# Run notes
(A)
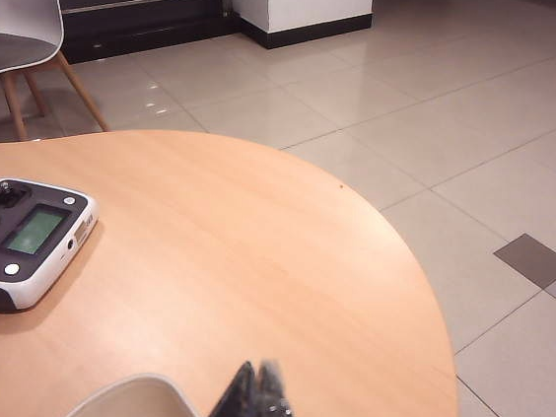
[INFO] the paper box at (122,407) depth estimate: 0.4 m.
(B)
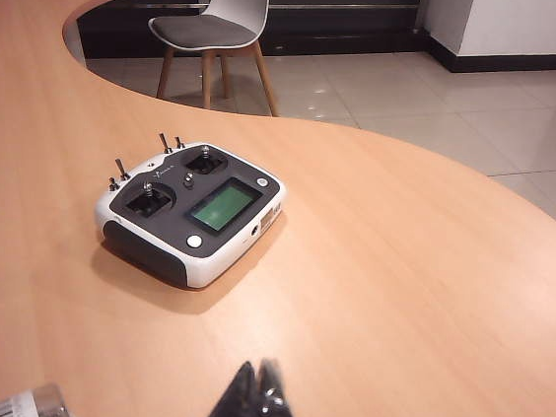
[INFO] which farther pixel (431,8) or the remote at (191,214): Pixel (431,8).
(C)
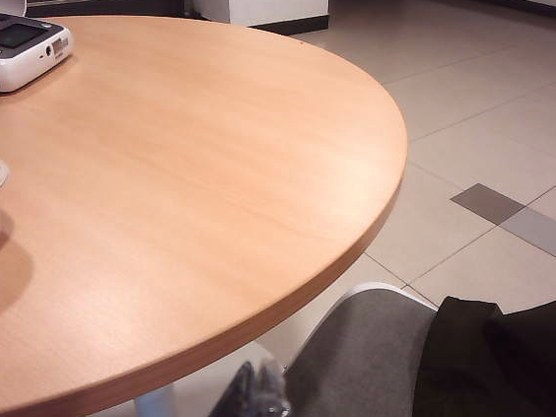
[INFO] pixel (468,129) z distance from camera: 2.3 m.
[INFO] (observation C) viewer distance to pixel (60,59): 0.6 m.
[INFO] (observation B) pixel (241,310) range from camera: 0.4 m.
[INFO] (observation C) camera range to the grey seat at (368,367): 0.6 m.
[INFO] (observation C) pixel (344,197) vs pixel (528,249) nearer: Pixel (344,197).
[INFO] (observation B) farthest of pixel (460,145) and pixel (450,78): Pixel (450,78).
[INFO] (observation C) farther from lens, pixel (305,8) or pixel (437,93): Pixel (305,8).
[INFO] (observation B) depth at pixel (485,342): 0.4 m.
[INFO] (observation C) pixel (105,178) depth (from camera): 0.4 m.
